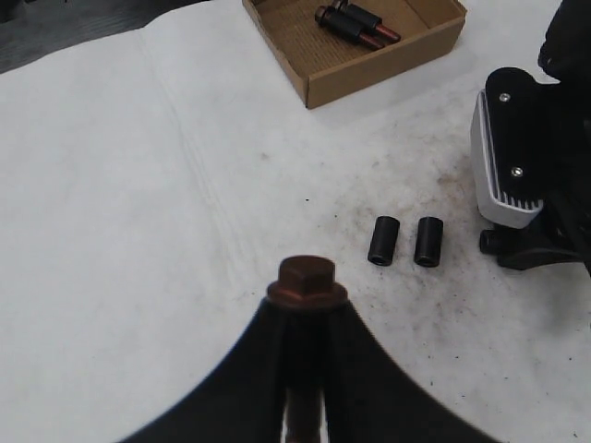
How far does the camera sit from the point at <385, 336>? Say it as you would aloud. thirty-two centimetres
Camera distance of the point at <150, 123>? Say it as you would aloud. forty-one centimetres
I want to know how far the copper-brown hex-head bolt at <307, 280> is from the camera. Say it as you would aloud. eleven centimetres
I want the one farther from the camera, the brown cardboard box at <388, 60> or the point at <255, 299>. the brown cardboard box at <388, 60>
Find the distance between the point at <474, 46> and the point at <113, 204>. Say it as you would aloud. thirty-six centimetres
Which one's further back, the point at <474, 46> or the white bench at <139, 232>? the point at <474, 46>
depth check: the point at <113, 204> beyond the point at <258, 403>? Reply YES or NO. YES
